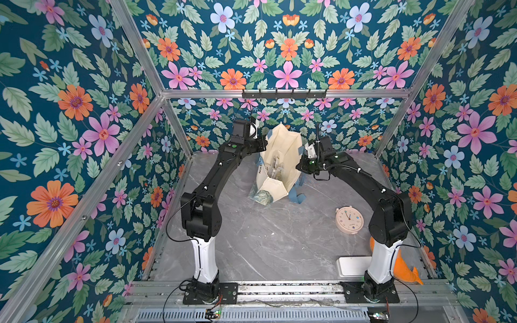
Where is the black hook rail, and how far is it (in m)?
(260, 94), 0.944 m
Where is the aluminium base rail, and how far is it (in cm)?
(144, 301), 75.1 cm
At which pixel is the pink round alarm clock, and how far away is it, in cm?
(349, 219), 92.4 cm
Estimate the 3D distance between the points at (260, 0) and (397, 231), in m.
0.855
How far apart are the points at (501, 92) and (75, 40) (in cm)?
125.6
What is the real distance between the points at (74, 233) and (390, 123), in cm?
137.3
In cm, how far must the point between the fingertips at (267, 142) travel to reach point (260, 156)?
9.6
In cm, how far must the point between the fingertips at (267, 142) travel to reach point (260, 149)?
10.4
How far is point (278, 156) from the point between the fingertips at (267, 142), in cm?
23.1
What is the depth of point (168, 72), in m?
0.882
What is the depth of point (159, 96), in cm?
94.1
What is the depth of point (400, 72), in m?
0.882
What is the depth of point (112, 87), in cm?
69.5
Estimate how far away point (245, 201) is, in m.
1.019
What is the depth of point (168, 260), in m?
0.845
